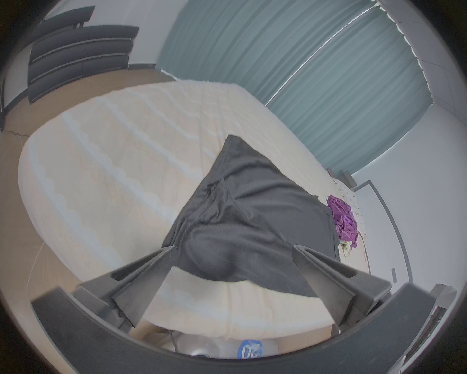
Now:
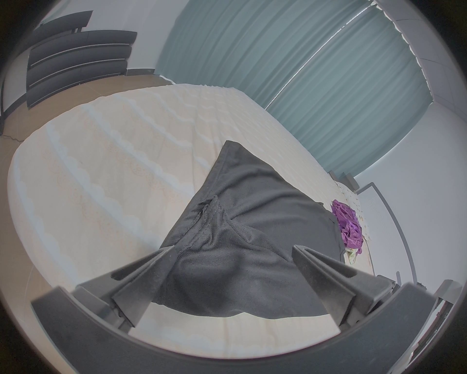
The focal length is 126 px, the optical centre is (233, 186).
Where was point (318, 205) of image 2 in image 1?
[312, 197]
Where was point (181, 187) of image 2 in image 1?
[191, 172]
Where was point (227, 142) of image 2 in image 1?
[229, 136]
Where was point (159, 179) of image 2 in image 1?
[173, 164]
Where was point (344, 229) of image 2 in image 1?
[338, 221]
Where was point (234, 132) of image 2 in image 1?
[236, 127]
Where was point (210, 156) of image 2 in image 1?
[215, 147]
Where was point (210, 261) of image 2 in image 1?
[216, 232]
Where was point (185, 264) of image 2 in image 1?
[196, 234]
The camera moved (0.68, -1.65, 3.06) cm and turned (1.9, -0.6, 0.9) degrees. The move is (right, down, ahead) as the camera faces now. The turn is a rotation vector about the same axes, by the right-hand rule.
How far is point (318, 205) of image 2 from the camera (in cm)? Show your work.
In image 1: (312, 197)
Lens distortion: too large to triangulate
Estimated depth ~ 39.7 cm
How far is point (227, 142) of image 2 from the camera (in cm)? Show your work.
In image 1: (229, 136)
Lens distortion: small
With the camera's turn undone = (229, 136) rotated by (-1.9, 0.6, -0.9) degrees = (230, 141)
Disparity in x = 230 - 227 = 3 px, too small to triangulate
Estimated depth ~ 29.3 cm
